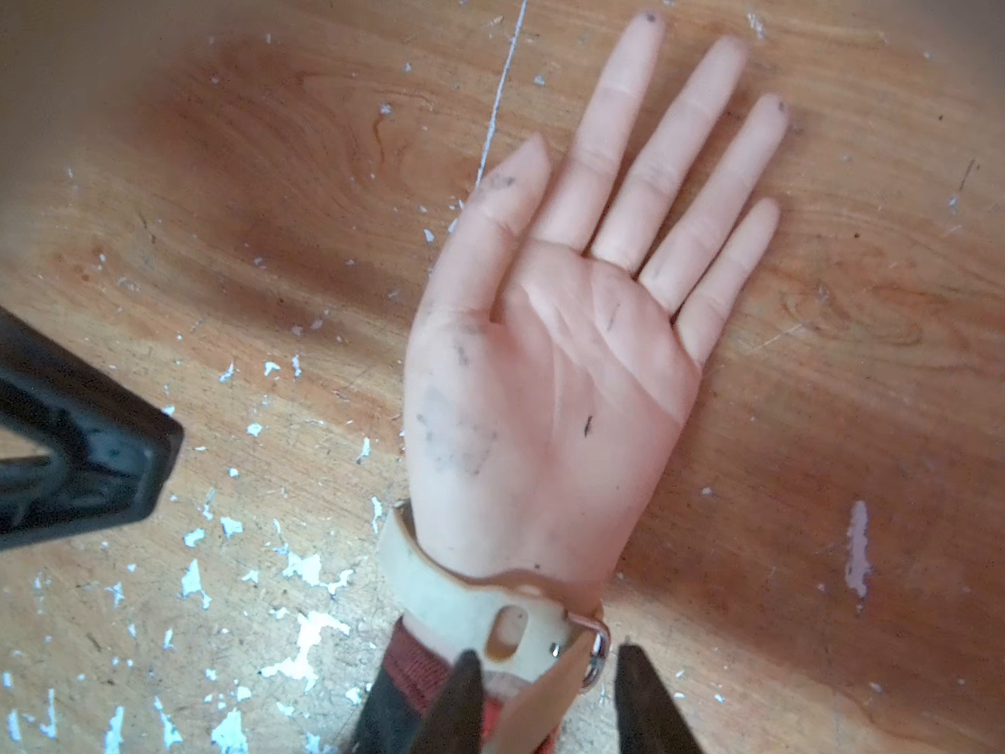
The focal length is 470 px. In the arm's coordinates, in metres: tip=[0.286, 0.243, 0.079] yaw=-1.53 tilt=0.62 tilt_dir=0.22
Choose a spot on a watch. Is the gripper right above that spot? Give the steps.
Watch: at (446, 594)
Where the gripper would land: (568, 629)
Gap right in the image ≈ -0.032 m
Gap up in the image ≈ 0.009 m
Image right, in the arm's axes = (cos(yaw), sin(yaw)) = (cos(-1.53), sin(-1.53)) = (0.041, -0.999)
Image up, in the arm's axes = (-sin(yaw), cos(yaw)) = (0.999, 0.041)
Move = gap right · image right + gap up · image up = -0.032 · (0.041, -0.999) + 0.009 · (0.999, 0.041) = (0.008, 0.032) m
Target = tip + move = (0.286, 0.243) + (0.008, 0.032) = (0.294, 0.275) m
Length of the move = √(0.008² + 0.032²) = 0.033 m
Lined up (within 0.02 m)? 0.033 ≥ 0.02, so no
